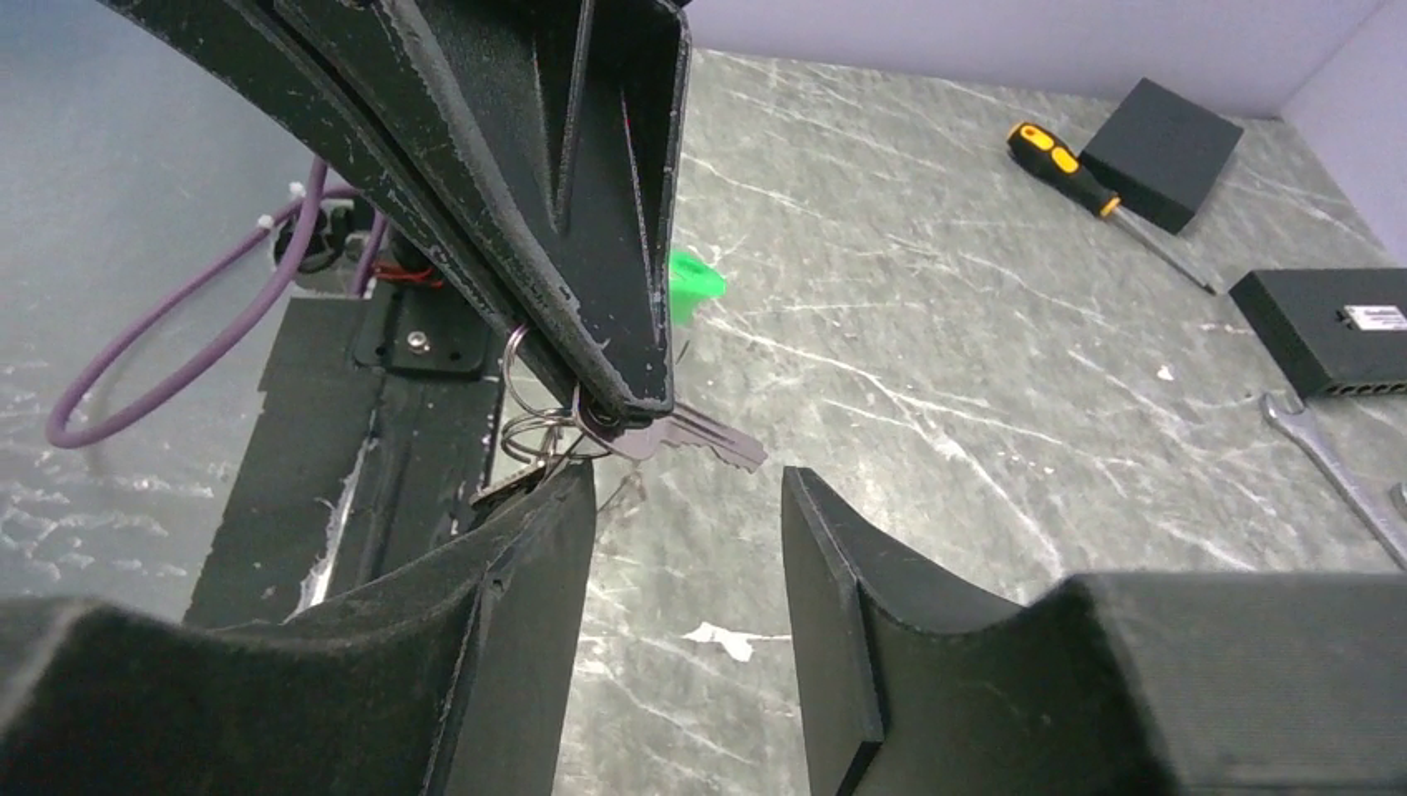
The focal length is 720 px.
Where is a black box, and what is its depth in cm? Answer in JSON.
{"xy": [1155, 156], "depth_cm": 59.0}
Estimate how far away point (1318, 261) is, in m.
0.584
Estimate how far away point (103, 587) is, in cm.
31.8
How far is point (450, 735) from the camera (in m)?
0.067
